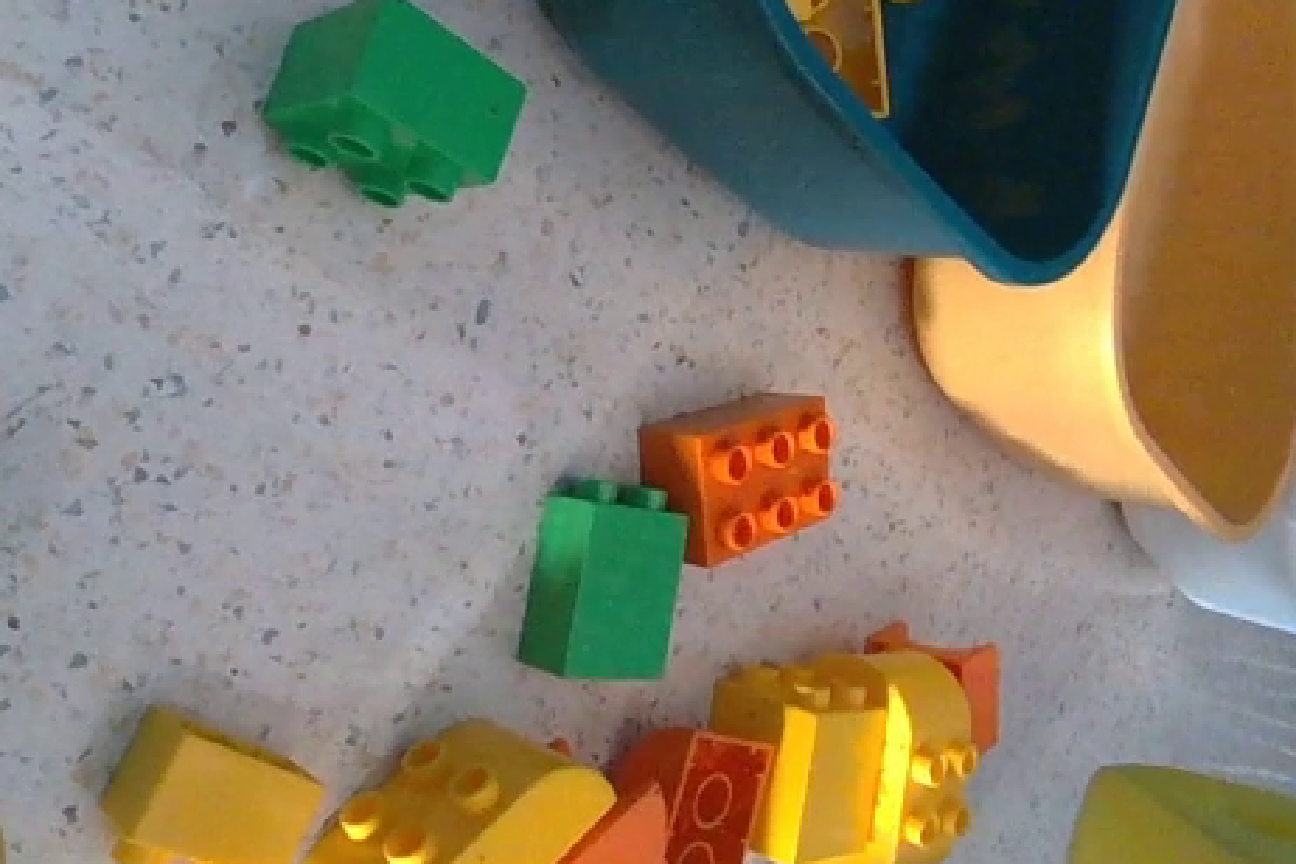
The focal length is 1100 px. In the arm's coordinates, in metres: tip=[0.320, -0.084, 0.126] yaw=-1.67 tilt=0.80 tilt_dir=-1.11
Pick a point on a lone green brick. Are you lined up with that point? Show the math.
Lone green brick: pixel (391, 96)
Spot straight below the gripper: (78, 580)
Offset right in the image ≈ 0.040 m
Offset up in the image ≈ 0.079 m
Image right, in the arm's axes = (cos(yaw), sin(yaw)) = (cos(-1.67), sin(-1.67)) = (-0.099, -0.995)
Image up, in the arm's axes = (-sin(yaw), cos(yaw)) = (0.995, -0.099)
Move = offset right * image right + offset up * image up = 0.040 * (-0.099, -0.995) + 0.079 * (0.995, -0.099) = (0.075, -0.048) m
Goal = tip + move = (0.320, -0.084) + (0.075, -0.048) = (0.395, -0.132) m
Distance to move = sqrt(0.075^2 + (-0.048)^2) = 0.089 m
Lined up (within 0.02 m)? 0.089 >= 0.02, so no
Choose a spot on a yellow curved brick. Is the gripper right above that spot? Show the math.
Yellow curved brick: pixel (447, 854)
Spot straight below the gripper: (78, 580)
Offset right in the image ≈ 0.054 m
Offset up in the image ≈ -0.053 m
Image right, in the arm's axes = (cos(yaw), sin(yaw)) = (cos(-1.67), sin(-1.67)) = (-0.099, -0.995)
Image up, in the arm's axes = (-sin(yaw), cos(yaw)) = (0.995, -0.099)
Move = offset right * image right + offset up * image up = 0.054 * (-0.099, -0.995) + (-0.053) * (0.995, -0.099) = (-0.058, -0.048) m
Goal = tip + move = (0.320, -0.084) + (-0.058, -0.048) = (0.262, -0.132) m
Distance to move = sqrt((-0.058)^2 + (-0.048)^2) = 0.075 m
Lined up (within 0.02 m)? 0.075 >= 0.02, so no
